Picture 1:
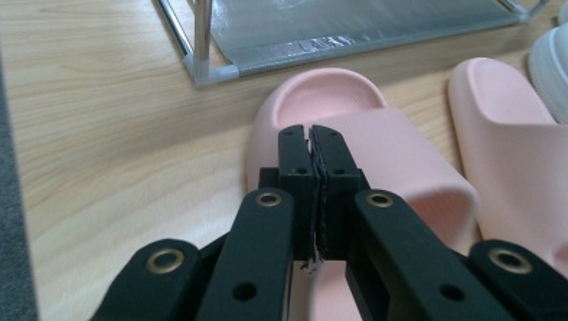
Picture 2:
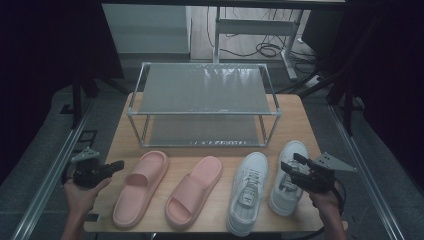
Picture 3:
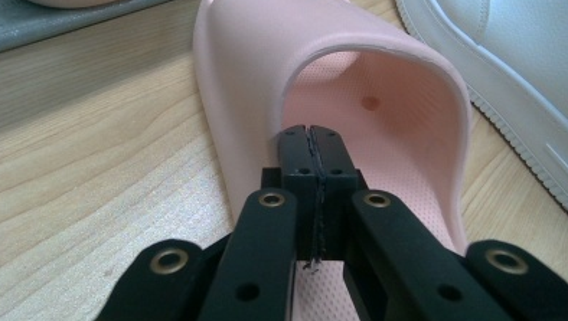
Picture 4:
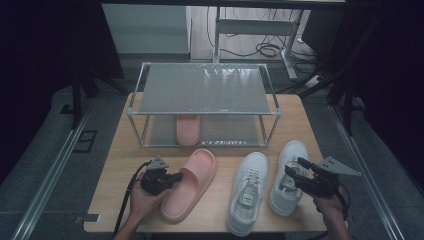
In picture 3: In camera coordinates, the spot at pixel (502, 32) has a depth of 19 centimetres.
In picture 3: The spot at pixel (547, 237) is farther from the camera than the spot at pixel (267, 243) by 12 centimetres.
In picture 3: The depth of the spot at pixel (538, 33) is 18 centimetres.
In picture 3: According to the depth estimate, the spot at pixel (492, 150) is 20 centimetres from the camera.
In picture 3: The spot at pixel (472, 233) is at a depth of 17 centimetres.
